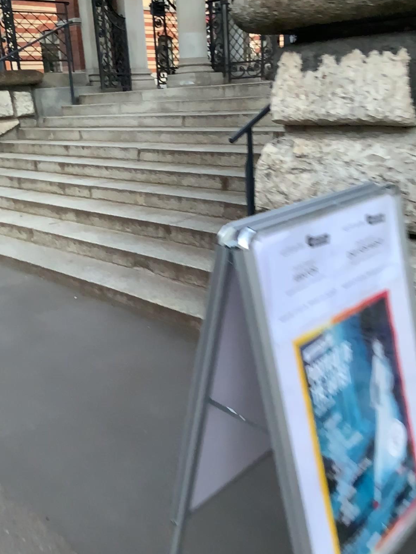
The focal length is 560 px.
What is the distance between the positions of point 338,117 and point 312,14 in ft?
1.36

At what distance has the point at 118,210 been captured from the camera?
469cm

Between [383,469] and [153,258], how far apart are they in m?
2.69

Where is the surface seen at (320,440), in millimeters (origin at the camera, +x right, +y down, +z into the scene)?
(257, 375, 1306)

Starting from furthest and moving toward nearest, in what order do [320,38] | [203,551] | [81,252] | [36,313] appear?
[81,252] > [36,313] > [320,38] > [203,551]

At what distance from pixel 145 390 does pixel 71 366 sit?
49cm

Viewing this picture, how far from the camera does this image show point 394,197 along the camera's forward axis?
1.38m

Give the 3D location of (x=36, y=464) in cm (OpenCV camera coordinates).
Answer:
(-68, 74, 225)

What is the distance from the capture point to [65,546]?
1.84m

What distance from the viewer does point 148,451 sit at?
2.32 meters

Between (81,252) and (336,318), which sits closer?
(336,318)

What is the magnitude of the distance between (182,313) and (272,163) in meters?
1.21

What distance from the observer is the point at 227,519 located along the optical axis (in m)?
1.93

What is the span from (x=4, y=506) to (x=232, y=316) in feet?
4.54

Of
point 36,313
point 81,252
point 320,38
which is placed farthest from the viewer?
point 81,252

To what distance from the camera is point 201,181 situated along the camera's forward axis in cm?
463

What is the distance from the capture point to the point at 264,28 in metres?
2.36

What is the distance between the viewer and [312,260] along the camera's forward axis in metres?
1.20

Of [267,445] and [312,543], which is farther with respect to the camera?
[267,445]

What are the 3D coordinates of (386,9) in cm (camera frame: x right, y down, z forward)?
(66, -99, 206)

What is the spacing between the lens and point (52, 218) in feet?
16.1

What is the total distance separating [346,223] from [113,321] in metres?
2.46

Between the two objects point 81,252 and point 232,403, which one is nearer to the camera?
point 232,403
